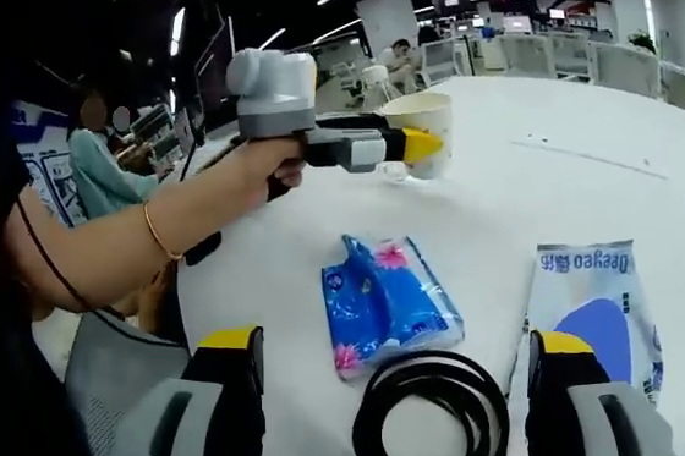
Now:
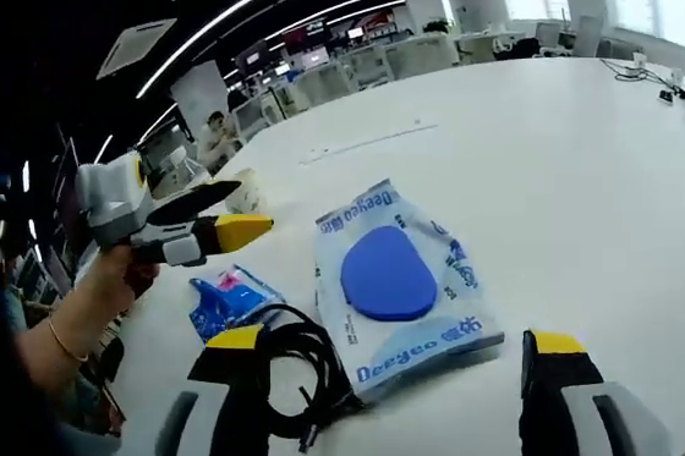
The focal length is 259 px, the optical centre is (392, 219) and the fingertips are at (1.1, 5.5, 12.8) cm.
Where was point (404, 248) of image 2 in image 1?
[620, 343]
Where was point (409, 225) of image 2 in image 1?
[631, 314]
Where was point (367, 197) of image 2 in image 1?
[606, 252]
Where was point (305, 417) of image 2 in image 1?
out of view
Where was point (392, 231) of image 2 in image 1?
[615, 312]
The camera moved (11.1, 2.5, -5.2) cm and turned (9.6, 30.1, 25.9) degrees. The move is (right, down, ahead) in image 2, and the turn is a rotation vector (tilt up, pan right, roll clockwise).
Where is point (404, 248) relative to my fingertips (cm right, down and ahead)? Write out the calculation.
In image 1: (620, 343)
Lens distortion: too large to triangulate
Estimated depth ≈ 23.5 cm
Right of the camera = (x - centre x) × depth / focal length = (404 - 392) × 23.5 / 259 = 1.1 cm
Down from the camera = (y - centre y) × depth / focal length = (248 - 219) × 23.5 / 259 = 2.6 cm
Offset = (right, down, depth) - fingertips = (1.1, 2.6, 23.5) - (1.1, 5.5, 12.8) = (0.0, -2.9, 10.7) cm
Is that point where the fingertips would close? no
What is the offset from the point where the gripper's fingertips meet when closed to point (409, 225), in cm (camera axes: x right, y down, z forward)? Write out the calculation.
In image 1: (631, 314)
Lens distortion: too large to triangulate
Estimated depth ≈ 26.1 cm
Right of the camera = (x - centre x) × depth / focal length = (409 - 392) × 26.1 / 259 = 1.7 cm
Down from the camera = (y - centre y) × depth / focal length = (225 - 219) × 26.1 / 259 = 0.6 cm
Offset = (right, down, depth) - fingertips = (1.7, 0.6, 26.1) - (1.1, 5.5, 12.8) = (0.6, -4.9, 13.3) cm
Is that point where the fingertips would close? no
